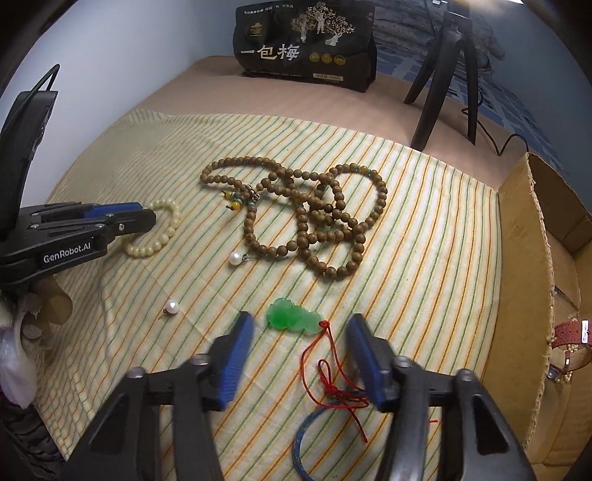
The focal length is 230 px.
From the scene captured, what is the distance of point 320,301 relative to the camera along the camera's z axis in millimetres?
127

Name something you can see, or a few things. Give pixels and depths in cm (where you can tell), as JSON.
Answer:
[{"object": "cardboard box", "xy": [525, 259]}, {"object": "green pendant", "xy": [293, 317], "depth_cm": 12.2}, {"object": "long brown bead necklace", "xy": [307, 218]}, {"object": "tripod", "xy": [444, 74]}, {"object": "blue ring", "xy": [300, 440]}, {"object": "black snack bag", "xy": [307, 44]}]

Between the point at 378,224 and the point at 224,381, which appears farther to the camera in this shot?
the point at 378,224

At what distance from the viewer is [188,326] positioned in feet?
0.404

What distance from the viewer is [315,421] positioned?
97mm

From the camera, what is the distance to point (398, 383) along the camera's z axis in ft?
0.216

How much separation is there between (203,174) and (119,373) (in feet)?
0.573

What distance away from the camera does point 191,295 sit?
13.2cm

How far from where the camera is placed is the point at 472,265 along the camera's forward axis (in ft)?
0.422

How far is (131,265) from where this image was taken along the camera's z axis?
5.71 inches

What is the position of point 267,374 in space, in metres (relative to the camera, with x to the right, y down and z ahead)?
(-0.016, 0.062, 0.110)

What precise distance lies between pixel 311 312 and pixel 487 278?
0.132 m

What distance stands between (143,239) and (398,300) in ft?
0.629

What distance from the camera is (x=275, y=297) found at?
12.9 cm

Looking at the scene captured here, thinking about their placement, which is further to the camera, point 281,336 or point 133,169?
point 133,169

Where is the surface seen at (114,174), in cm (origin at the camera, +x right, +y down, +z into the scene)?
(-23.1, -10.5, 20.3)

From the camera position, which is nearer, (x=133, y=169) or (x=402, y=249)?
(x=402, y=249)

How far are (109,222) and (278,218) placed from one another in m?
0.120
